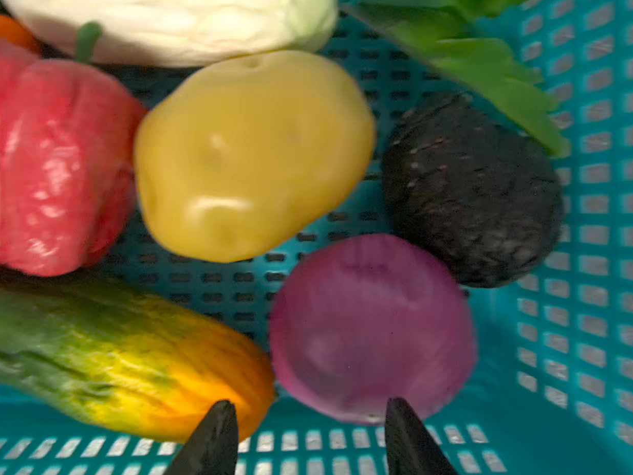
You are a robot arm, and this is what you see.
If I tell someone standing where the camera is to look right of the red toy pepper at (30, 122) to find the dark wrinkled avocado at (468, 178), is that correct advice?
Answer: yes
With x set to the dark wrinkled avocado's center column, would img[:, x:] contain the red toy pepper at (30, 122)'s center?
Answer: no
